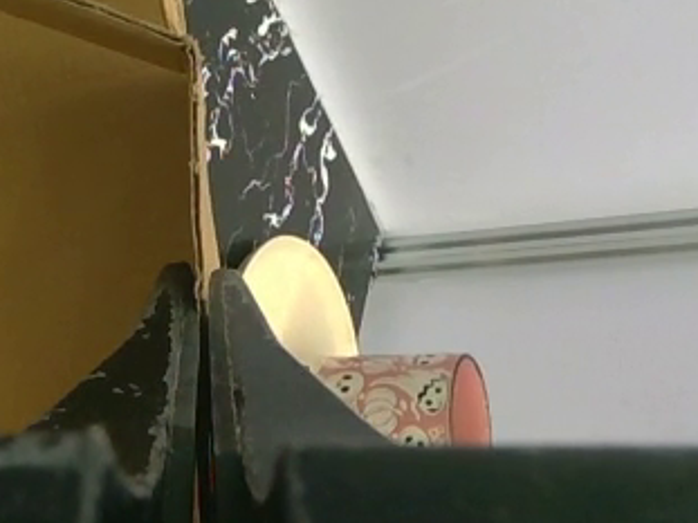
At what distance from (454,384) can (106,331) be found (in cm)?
34.8

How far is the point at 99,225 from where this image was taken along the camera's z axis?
0.185 m

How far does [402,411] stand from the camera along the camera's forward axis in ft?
1.670

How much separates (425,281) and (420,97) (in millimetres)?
189

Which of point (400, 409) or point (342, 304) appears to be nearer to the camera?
point (400, 409)

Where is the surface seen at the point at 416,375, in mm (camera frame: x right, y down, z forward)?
(36, 64, 520)

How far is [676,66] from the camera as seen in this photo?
677 millimetres

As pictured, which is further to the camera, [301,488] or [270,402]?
[270,402]

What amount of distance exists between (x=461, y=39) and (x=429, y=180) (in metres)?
0.157

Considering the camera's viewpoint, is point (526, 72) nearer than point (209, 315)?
No

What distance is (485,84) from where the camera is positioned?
716 mm

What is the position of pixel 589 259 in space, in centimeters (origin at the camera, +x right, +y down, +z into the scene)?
(20.4, -0.4, 80.4)

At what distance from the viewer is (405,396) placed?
513 millimetres

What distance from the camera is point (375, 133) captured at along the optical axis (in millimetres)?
773

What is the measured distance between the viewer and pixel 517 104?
727 millimetres

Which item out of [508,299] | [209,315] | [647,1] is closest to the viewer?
[209,315]

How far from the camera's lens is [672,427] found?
684 millimetres

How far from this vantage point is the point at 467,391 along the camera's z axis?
0.536 m

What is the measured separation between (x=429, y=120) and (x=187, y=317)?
2.153 feet

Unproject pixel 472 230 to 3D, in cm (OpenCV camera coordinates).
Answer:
(11.2, -3.1, 84.4)

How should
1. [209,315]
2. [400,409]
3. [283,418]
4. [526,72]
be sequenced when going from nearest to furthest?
[283,418]
[209,315]
[400,409]
[526,72]

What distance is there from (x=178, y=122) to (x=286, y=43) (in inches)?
19.67

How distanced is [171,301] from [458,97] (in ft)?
2.081
